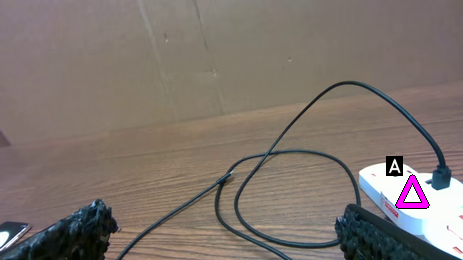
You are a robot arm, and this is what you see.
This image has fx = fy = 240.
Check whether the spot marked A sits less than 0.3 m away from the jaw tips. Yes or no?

Yes

